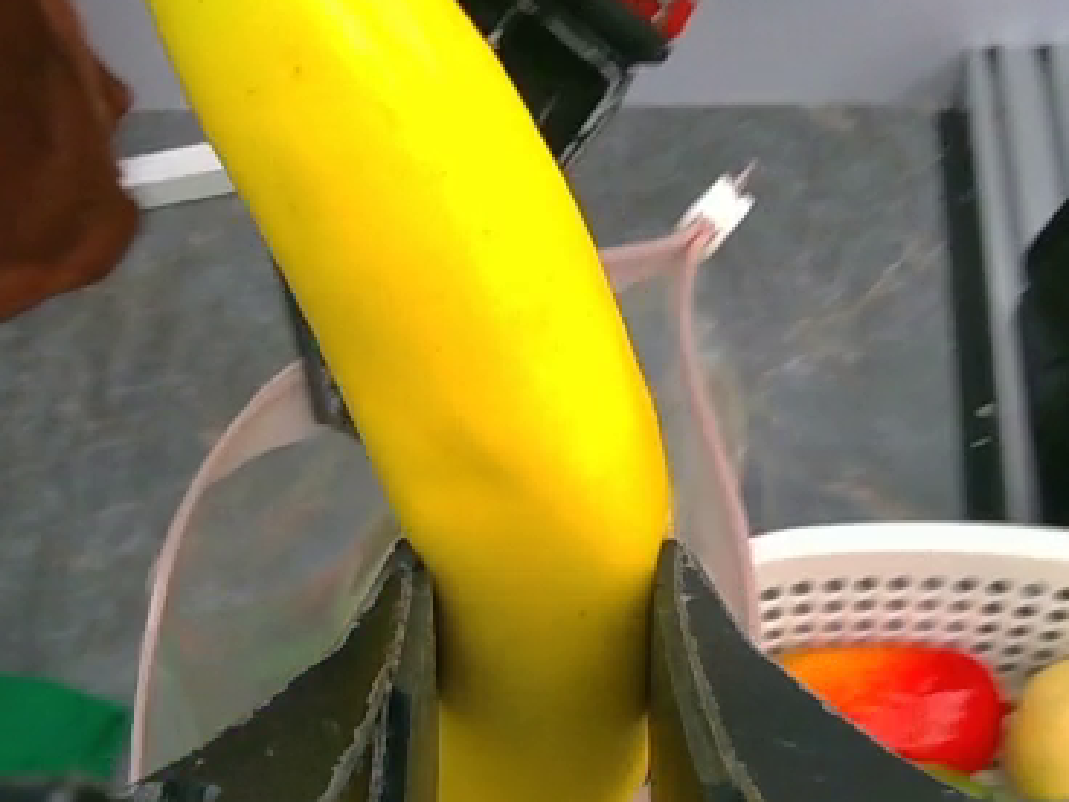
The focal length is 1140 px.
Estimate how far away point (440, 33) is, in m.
0.117
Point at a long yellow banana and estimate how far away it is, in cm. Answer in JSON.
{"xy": [373, 135], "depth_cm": 11.4}
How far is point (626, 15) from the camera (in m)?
0.183
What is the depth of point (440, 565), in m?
0.135
